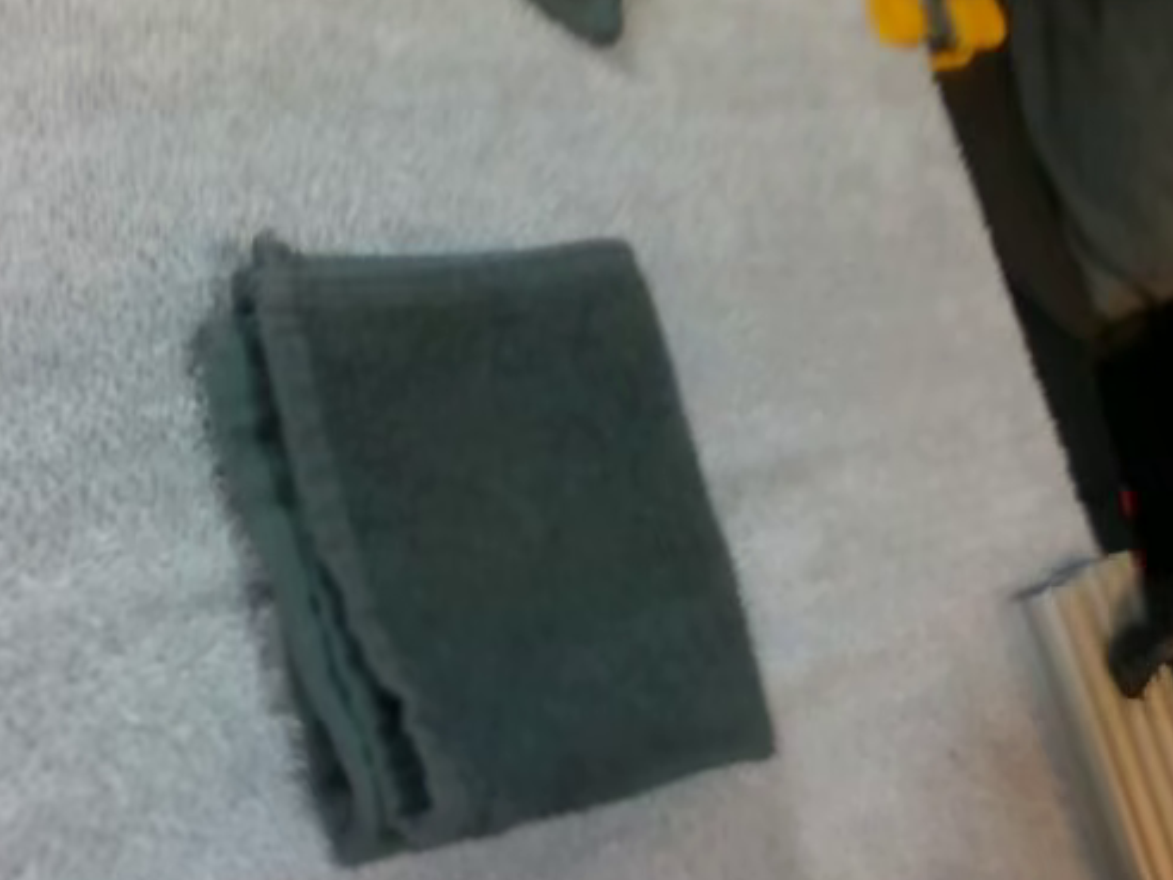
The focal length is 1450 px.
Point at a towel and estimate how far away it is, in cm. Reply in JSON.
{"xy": [466, 487], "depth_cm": 32.4}
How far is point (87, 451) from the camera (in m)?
0.262
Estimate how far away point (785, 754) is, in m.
0.397
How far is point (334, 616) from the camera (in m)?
0.296
